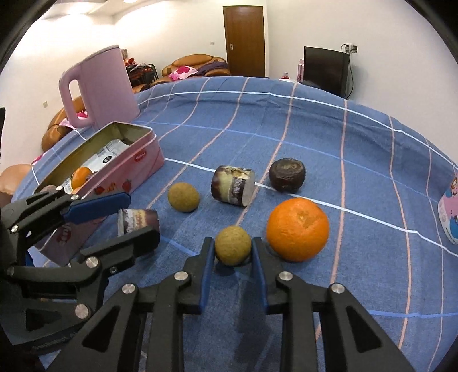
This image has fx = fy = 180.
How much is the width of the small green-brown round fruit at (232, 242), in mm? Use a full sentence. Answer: To fit around the small green-brown round fruit at (232, 242), the fingers should spread 24 mm.
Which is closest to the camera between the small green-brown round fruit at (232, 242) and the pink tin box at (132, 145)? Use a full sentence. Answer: Between the small green-brown round fruit at (232, 242) and the pink tin box at (132, 145), the one more in the foreground is the small green-brown round fruit.
